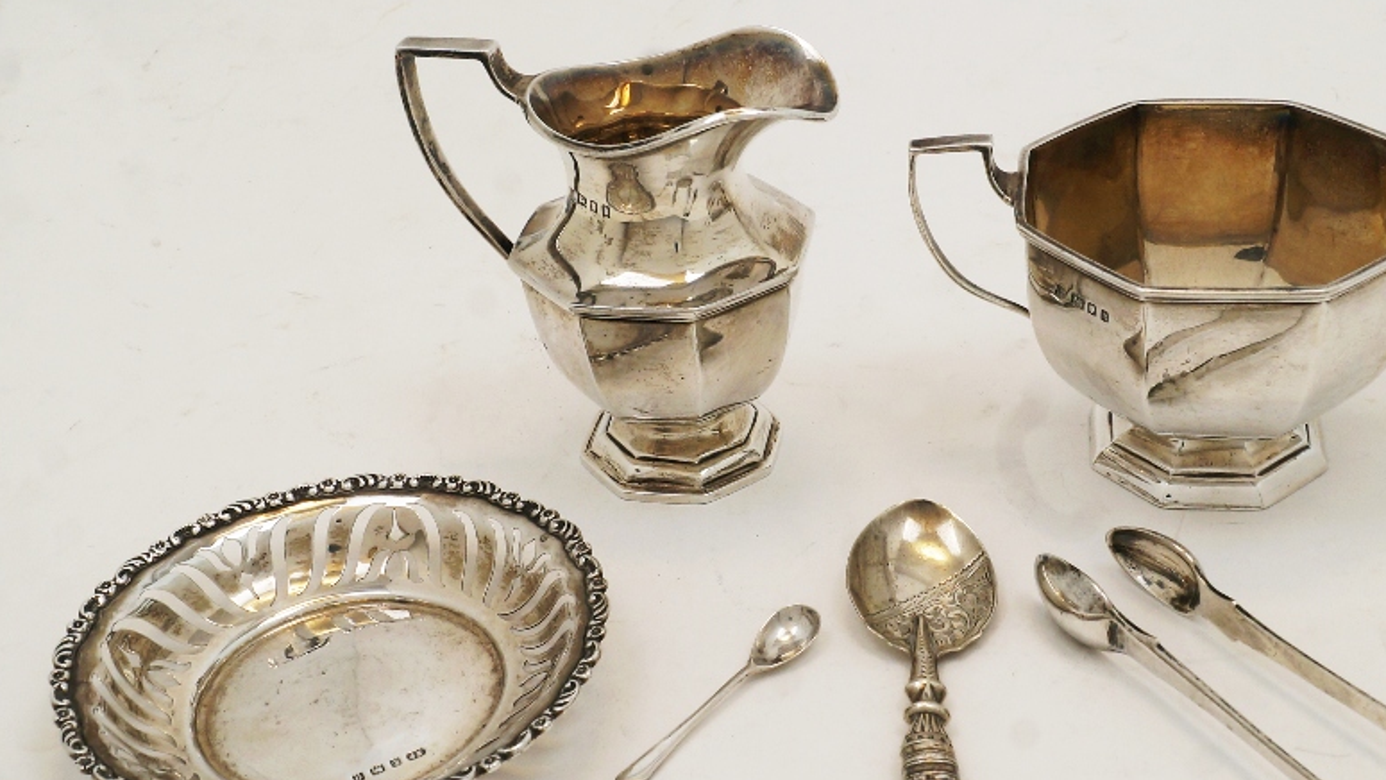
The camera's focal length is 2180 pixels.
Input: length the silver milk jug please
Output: 3.8 inches
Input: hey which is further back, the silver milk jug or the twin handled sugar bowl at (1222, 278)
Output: the twin handled sugar bowl
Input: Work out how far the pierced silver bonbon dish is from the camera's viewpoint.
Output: 18.2 inches
